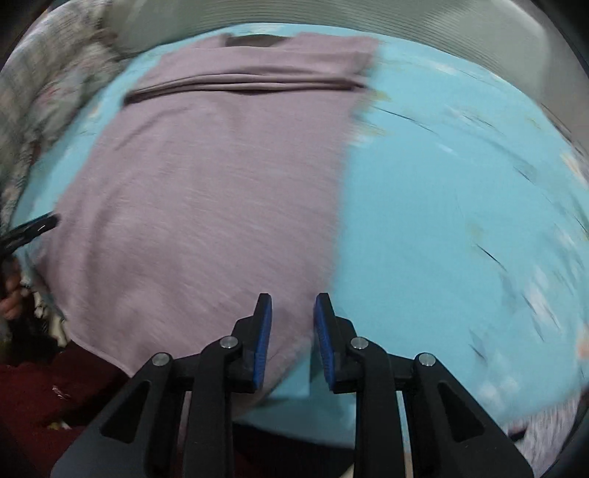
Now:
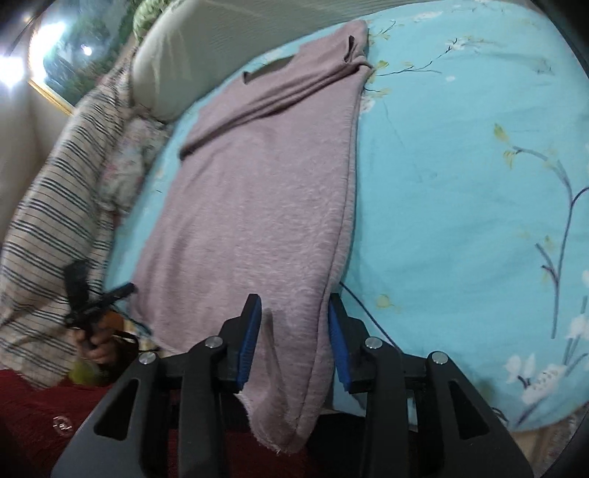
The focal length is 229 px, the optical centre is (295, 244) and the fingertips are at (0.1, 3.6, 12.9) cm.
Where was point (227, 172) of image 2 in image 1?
[175, 143]
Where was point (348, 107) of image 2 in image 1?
[338, 128]
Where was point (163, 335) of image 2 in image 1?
[79, 330]
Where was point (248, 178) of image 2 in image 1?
[201, 161]
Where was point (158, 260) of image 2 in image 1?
[73, 228]
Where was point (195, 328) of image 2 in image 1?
[115, 327]
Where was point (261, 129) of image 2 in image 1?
[226, 107]
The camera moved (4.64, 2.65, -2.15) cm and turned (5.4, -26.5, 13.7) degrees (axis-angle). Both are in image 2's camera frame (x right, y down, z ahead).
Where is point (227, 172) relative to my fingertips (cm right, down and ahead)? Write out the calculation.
Same point in image 1: (175, 143)
Lens distortion: too large to triangulate
Depth ≈ 28.5 cm
Right of the camera ≈ -9.0 cm
Down from the camera ≈ -9.6 cm
Offset = (right, down, depth) - fingertips = (-9.0, -9.6, 28.5) - (0.1, 3.6, 12.9) = (-9.1, -13.2, 15.6) cm
Would the fingertips close on that exact spot? no
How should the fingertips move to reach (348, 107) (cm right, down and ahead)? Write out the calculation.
Same point in image 1: (338, 128)
Lens distortion: too large to triangulate
Depth ≈ 17.9 cm
Right of the camera ≈ 4.9 cm
Down from the camera ≈ -12.6 cm
Offset = (right, down, depth) - fingertips = (4.9, -12.6, 17.9) - (0.1, 3.6, 12.9) = (4.8, -16.2, 5.0) cm
Would the fingertips close on that exact spot? no
